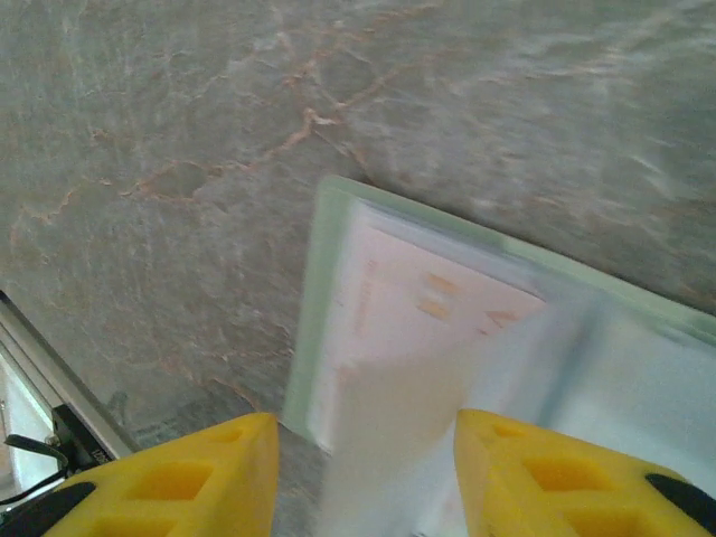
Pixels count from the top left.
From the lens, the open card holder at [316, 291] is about one hundred sixty-one millimetres away.
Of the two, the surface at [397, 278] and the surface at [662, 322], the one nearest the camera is the surface at [662, 322].
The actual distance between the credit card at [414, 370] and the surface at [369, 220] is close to forty-seven millimetres.
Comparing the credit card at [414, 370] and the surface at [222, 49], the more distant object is the surface at [222, 49].
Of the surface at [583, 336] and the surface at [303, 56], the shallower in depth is the surface at [583, 336].
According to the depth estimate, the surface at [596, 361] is one hundred six millimetres from the camera.
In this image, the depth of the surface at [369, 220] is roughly one hundred thirty-five millimetres.
